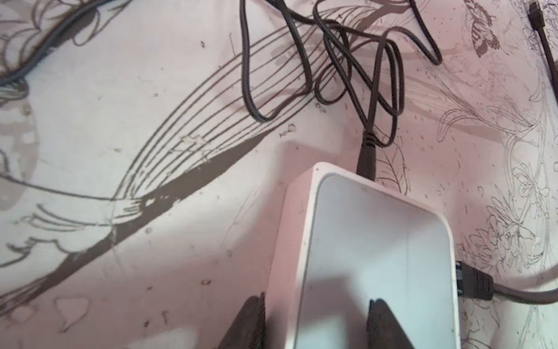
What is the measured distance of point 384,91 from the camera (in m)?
0.169

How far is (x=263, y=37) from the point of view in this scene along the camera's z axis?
5.52 inches

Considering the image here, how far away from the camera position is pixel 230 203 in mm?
114

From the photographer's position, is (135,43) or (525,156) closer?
(135,43)

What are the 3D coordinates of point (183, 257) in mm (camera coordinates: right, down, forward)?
(-29, 24, 103)

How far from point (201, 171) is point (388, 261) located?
7.1cm

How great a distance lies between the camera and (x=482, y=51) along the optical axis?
0.244 meters

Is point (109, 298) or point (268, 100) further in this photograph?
point (268, 100)

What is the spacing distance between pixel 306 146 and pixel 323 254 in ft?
0.174

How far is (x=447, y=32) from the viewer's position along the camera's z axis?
0.226 metres

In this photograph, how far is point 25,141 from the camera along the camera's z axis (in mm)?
95

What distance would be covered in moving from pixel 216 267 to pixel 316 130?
6.8cm

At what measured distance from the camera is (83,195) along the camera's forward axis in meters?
0.097

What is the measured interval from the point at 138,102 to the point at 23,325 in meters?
0.063

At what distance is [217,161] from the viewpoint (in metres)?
0.116

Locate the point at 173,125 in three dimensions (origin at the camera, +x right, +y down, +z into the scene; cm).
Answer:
(-3.6, -1.7, 11.3)

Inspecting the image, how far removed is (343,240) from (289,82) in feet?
0.244

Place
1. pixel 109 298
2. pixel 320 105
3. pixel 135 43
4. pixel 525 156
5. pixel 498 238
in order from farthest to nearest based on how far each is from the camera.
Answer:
pixel 525 156 → pixel 498 238 → pixel 320 105 → pixel 135 43 → pixel 109 298

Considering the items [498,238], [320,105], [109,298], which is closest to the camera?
[109,298]

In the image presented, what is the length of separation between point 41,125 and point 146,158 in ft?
0.093

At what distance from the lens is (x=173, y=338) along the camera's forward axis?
0.319ft

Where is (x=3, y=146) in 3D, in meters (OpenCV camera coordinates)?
(-0.073, -0.008, 0.092)

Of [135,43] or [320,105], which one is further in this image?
[320,105]
